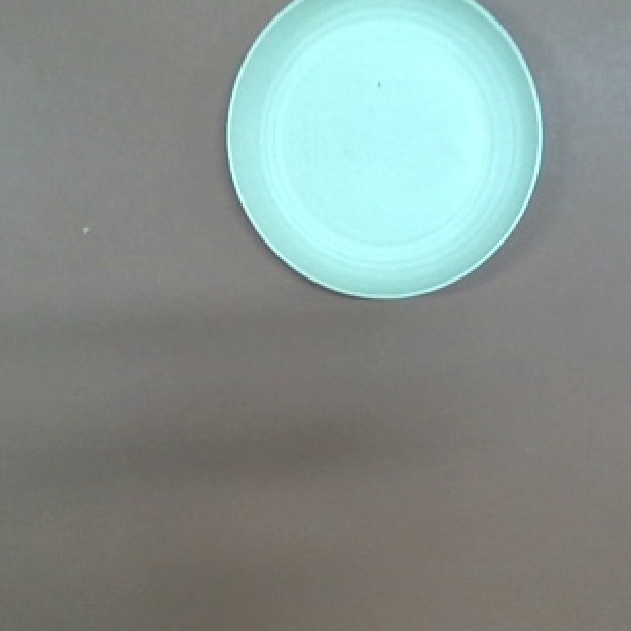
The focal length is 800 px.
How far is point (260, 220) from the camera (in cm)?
58.7
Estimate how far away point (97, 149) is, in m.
0.597
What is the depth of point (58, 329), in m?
0.629
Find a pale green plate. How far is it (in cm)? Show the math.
Location: (383, 124)
Edges: (229, 134), (541, 134)
Apparent size = 541 − 229 = 312 px
Real size ≈ 22.5 cm
Depth = focal length × real size ÷ apparent size = 800 × 22.5 ÷ 312 = 57.7 cm
